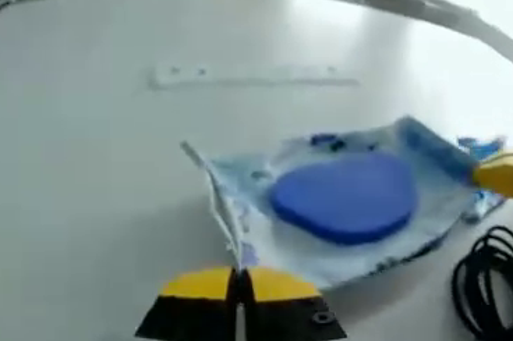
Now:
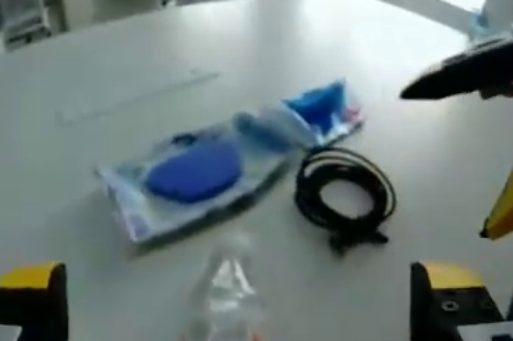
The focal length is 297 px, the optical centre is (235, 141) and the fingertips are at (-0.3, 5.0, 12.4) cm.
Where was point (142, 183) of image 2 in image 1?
[264, 197]
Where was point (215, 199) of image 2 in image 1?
[384, 245]
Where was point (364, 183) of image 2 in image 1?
out of view
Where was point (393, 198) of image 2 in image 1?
out of view
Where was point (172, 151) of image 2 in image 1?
[307, 155]
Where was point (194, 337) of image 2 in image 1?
out of view
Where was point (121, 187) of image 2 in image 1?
[231, 197]
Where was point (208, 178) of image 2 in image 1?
[370, 209]
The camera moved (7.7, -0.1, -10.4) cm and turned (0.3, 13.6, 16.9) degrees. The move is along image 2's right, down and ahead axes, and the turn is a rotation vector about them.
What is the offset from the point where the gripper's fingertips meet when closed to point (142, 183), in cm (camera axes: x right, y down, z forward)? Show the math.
In image 1: (264, 197)
Lens distortion: small
With the camera's turn undone = (264, 197) rotated by (-0.3, -13.6, -16.9) degrees = (210, 198)
Shift in x = 210 - 142 = 68 px
Pixels from centre = 210 - 235 = -25 px
Depth = (focal length * move right - pixels from centre * move ahead) / shift = (297 * 7.7 - (-25) * (-10.4)) / 68 = (2286.9 - 260) / 68 = 2026.9 / 68 = 29.8 cm
Right of the camera ≈ -9.8 cm
Down from the camera ≈ 4.3 cm
From the fingertips = (right, down, depth) - fingertips = (-9.8, 4.3, 29.8) - (-0.3, 5.0, 12.4) = (-9.5, -0.7, 17.4) cm
Would closing now pinch that exact spot? no
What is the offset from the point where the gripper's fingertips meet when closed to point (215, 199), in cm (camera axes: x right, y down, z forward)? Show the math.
In image 1: (384, 245)
Lens distortion: too large to triangulate
Depth ≈ 28.1 cm
Right of the camera ≈ -2.0 cm
Down from the camera ≈ 5.6 cm
From the fingertips = (right, down, depth) - fingertips = (-2.0, 5.6, 28.1) - (-0.3, 5.0, 12.4) = (-1.7, 0.6, 15.7) cm
Would closing now pinch that exact spot? no
